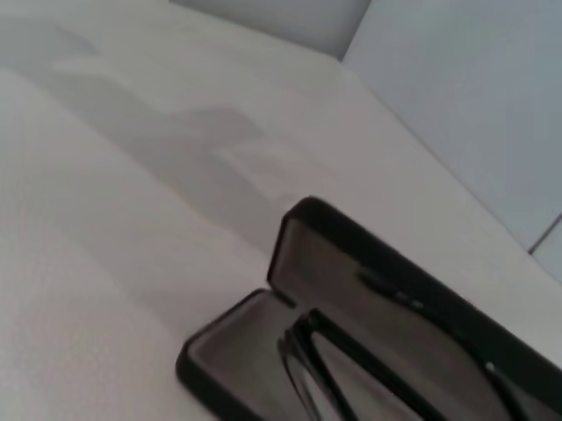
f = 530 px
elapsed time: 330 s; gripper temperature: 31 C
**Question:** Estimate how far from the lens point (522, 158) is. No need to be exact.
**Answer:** 475 millimeters

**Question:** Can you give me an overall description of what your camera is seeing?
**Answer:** I see a dark, open case with a greyish interior resting on a pale, plain surface. Something dark and shiny is inside it, and a soft shadow stretches across the surface. Light grey panels are visible behind.

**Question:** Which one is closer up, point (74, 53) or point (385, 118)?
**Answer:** point (74, 53)

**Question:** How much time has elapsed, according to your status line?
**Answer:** 330 seconds have elapsed.

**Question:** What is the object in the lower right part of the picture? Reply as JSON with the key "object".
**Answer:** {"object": "open dark case"}

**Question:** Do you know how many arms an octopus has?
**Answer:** An octopus has eight arms.

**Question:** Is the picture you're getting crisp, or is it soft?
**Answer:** It's soft, with a slightly blurry look overall.

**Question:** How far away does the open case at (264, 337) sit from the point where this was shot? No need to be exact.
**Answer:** 238 millimeters

